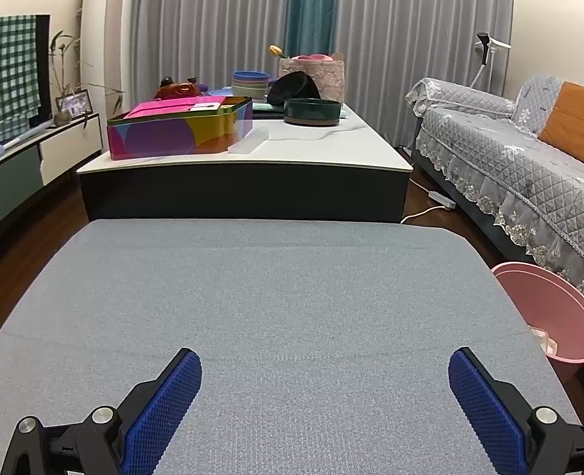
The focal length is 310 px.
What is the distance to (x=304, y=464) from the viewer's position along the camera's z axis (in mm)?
186

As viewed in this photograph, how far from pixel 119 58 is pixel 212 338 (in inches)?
81.37

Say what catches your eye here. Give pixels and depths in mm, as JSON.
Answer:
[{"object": "grey mat", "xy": [275, 297], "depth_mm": 348}]

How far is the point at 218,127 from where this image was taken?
0.471 m

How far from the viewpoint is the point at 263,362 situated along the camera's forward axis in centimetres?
27.1

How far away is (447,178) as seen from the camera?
1290 mm

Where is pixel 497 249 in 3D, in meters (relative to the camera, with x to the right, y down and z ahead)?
(0.781, 0.035, 1.008)

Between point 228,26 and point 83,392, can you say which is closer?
point 83,392

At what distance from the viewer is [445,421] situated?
20.7 cm

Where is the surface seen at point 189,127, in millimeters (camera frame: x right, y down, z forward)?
(-169, -179, 466)

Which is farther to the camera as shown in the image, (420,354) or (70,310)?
(70,310)

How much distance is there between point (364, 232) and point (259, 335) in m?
0.248

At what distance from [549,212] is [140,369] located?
3.134ft

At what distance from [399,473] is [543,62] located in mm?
2365

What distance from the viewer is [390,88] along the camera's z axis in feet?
6.644

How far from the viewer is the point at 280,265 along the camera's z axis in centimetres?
40.0

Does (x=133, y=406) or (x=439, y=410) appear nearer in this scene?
(x=133, y=406)

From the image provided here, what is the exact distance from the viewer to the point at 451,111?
1470 millimetres
